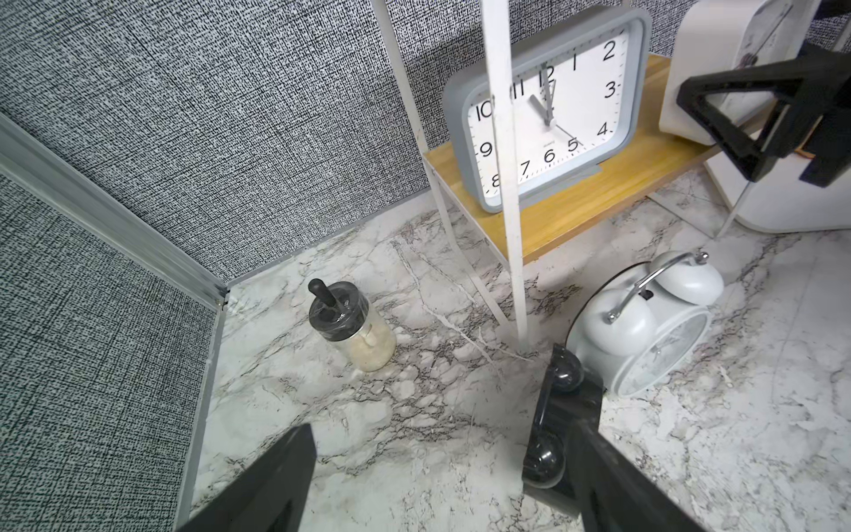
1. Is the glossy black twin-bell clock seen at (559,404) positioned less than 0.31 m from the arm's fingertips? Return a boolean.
true
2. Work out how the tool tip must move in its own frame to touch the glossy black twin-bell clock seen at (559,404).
0.089 m right / 0.089 m down / 0.088 m forward
